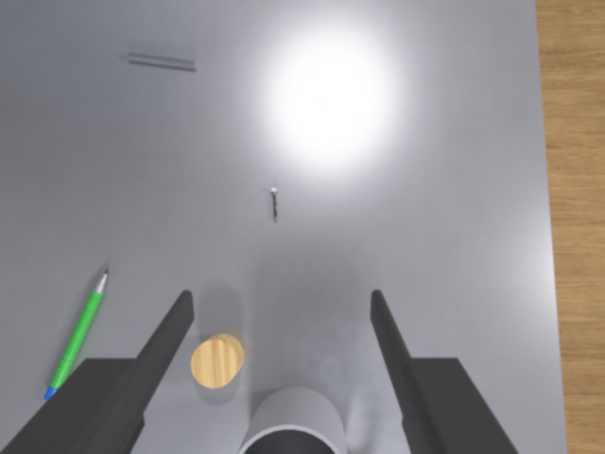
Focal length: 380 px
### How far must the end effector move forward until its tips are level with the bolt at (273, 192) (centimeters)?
Close to 21.0 cm.

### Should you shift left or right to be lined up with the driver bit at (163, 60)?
Left.

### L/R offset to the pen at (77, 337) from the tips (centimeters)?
My estimate is 20.5 cm left.

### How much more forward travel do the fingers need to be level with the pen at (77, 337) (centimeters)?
About 15.6 cm along the axis.

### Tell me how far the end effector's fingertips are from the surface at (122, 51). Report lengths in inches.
The gap is 14.5 in.

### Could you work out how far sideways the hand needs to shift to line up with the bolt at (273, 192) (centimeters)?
2.0 cm left.

